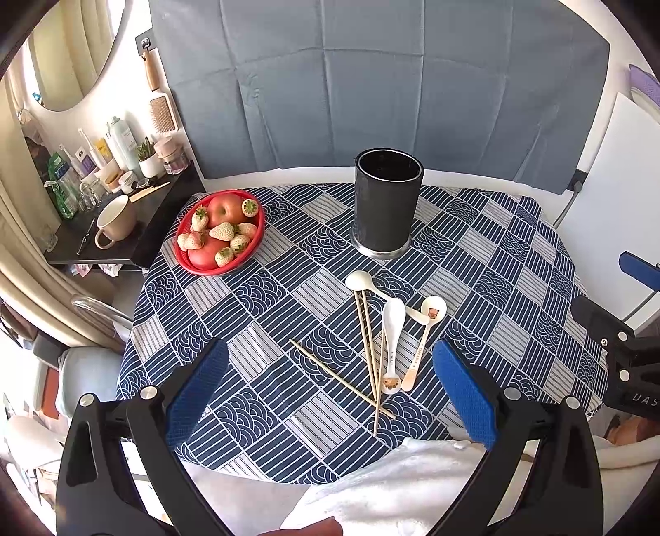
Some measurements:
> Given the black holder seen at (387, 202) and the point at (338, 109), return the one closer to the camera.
the black holder seen at (387, 202)
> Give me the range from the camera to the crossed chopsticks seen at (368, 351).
around 35.0 centimetres
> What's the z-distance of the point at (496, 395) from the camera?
around 6.3 centimetres
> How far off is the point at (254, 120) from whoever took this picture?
around 50.9 centimetres
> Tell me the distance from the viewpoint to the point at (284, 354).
around 35.5 centimetres
